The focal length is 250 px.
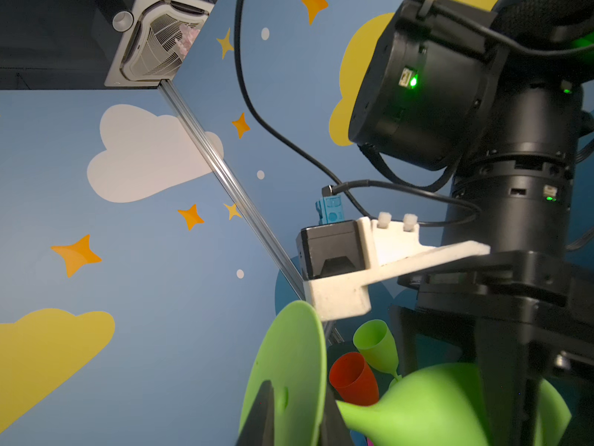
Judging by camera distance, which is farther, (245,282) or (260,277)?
(260,277)

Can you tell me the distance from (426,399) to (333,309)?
0.204 ft

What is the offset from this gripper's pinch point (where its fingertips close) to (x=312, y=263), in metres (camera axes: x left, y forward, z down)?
(-0.010, 0.037, -0.040)

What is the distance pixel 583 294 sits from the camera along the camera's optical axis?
0.107 m

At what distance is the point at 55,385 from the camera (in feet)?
1.130

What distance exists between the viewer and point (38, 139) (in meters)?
0.463

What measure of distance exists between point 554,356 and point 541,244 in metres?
0.052

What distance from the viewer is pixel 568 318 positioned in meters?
0.102

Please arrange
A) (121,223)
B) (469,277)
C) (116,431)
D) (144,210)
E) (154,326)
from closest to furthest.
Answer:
1. (469,277)
2. (116,431)
3. (154,326)
4. (121,223)
5. (144,210)

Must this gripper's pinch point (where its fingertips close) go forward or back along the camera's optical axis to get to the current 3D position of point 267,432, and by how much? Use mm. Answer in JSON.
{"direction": "back", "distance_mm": 21}

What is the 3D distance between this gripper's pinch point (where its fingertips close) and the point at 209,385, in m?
0.533

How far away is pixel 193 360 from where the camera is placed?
1.662ft

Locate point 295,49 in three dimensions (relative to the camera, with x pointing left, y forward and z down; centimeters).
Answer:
(0.4, 59.9, -35.7)

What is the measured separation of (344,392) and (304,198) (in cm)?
46.2

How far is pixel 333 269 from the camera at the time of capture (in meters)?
0.125

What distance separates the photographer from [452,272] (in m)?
0.143

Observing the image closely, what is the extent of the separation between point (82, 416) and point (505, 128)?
23.12 inches

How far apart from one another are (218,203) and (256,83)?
31.0 centimetres

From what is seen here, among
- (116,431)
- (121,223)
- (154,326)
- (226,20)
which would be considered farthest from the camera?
(226,20)

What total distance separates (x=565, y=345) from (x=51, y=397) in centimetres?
56.0

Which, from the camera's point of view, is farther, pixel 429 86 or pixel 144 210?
pixel 144 210

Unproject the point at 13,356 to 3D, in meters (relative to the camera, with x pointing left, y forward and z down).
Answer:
(0.401, 0.327, 0.175)

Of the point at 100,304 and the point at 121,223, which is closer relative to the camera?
the point at 100,304

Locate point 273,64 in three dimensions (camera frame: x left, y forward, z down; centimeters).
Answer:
(5.7, 62.7, -34.5)

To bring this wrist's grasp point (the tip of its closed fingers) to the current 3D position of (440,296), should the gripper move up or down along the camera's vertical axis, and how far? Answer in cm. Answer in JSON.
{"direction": "up", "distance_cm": 1.9}

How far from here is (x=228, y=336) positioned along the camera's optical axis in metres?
0.589

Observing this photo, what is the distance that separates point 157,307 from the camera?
1.625 feet
